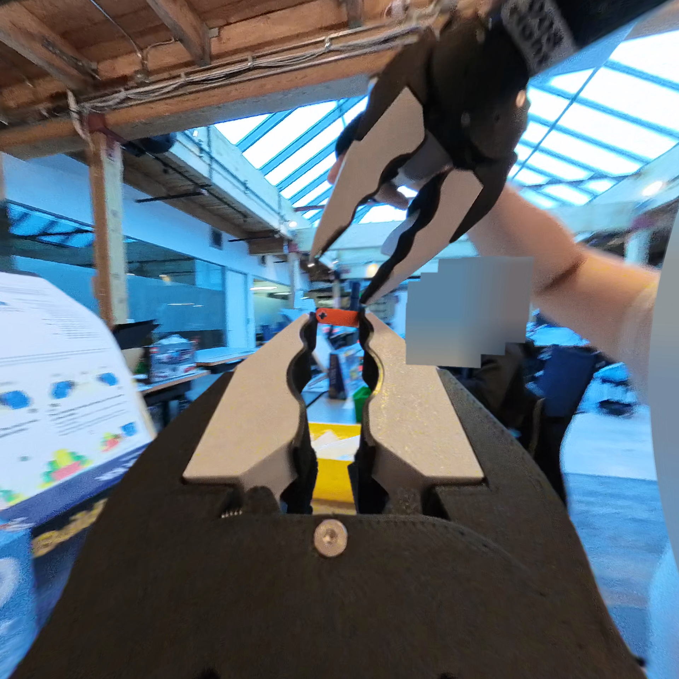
What's the distance to the point at 152,308 from the camera position in centimetres? Round it. Answer in a sentence. Answer: The point at 152,308 is at a depth of 481 centimetres.
Now find how far the dark jacket at 514,386 is from the propped instruction sheet at 55,386. In centimetres, please. Round it. Answer in a sentence. Answer: Measured in 3D, the distance from the propped instruction sheet at 55,386 to the dark jacket at 514,386 is 132 centimetres.
Can you tell how far the point at 138,88 is from the camera in centimetres? Round it. Answer in a sentence. Answer: The point at 138,88 sits 242 centimetres from the camera.
The propped instruction sheet at 55,386 is how far from the camera in centimetres? Round it. Answer in a sentence. Answer: The distance between the camera and the propped instruction sheet at 55,386 comes out to 41 centimetres.
So how far away from us is the dark jacket at 514,386 in this picture in centimetres? Round it. Answer in a sentence. Answer: In this image, the depth of the dark jacket at 514,386 is roughly 113 centimetres.
Work out whether the point at 527,25 or the point at 117,322 is the more distant one. Answer in a sentence. Answer: From the camera's viewpoint, the farther of the point at 527,25 and the point at 117,322 is the point at 117,322.
Between the point at 122,366 and the point at 175,93, how much farther out is the latter in centimetres? Round it. Answer in a sentence. Answer: The offset in depth of the point at 175,93 relative to the point at 122,366 is 187 centimetres.
